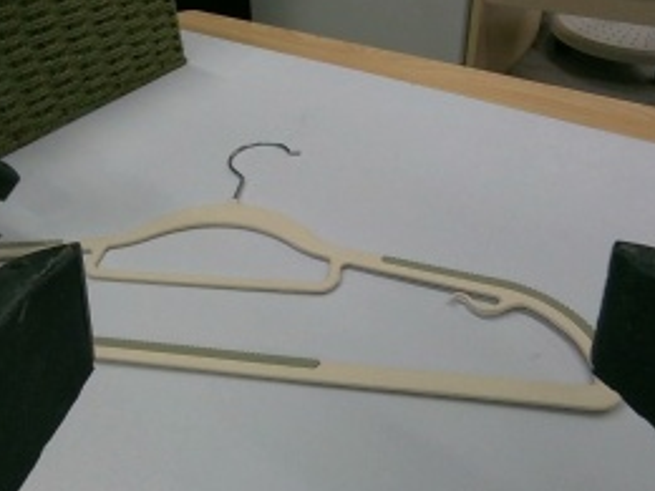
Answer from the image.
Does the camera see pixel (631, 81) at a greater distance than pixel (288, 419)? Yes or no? yes
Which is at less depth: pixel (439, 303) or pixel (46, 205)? pixel (439, 303)
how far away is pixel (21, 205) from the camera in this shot 37.6 cm
